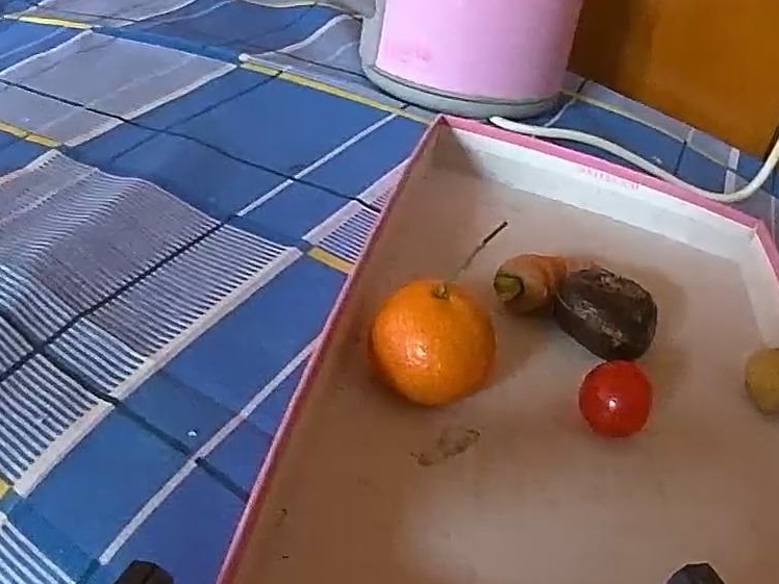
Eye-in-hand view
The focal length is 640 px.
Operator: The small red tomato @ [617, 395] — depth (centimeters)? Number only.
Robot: 19.6
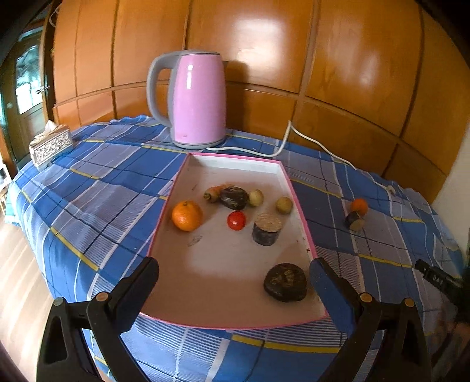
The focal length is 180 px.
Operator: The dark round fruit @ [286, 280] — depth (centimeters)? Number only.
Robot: 16.1
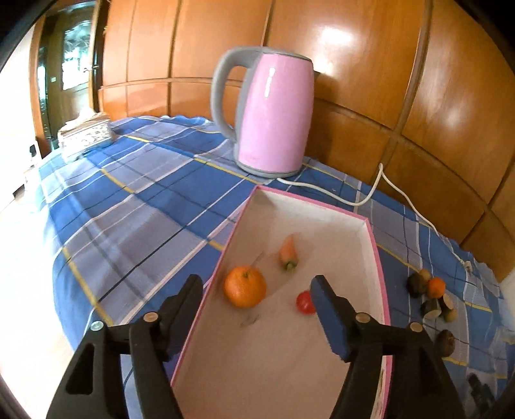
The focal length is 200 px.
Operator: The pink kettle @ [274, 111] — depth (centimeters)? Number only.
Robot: 28.3
